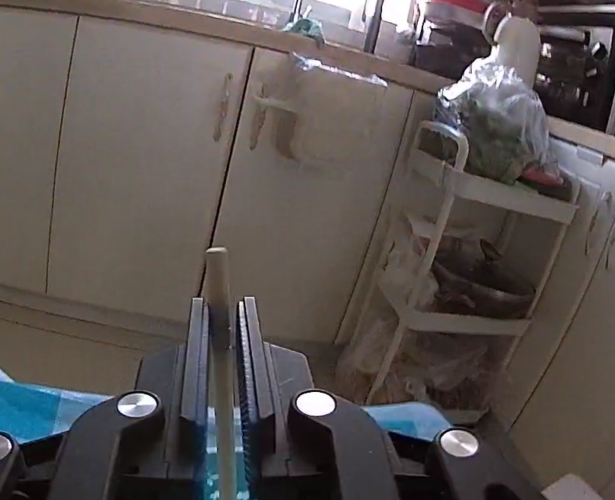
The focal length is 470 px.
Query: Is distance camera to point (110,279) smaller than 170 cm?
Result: yep
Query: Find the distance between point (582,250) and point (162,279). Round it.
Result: 95 cm
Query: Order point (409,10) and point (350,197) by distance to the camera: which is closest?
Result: point (350,197)
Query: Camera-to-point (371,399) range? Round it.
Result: 100 cm
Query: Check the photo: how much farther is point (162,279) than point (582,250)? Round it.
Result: 15 cm
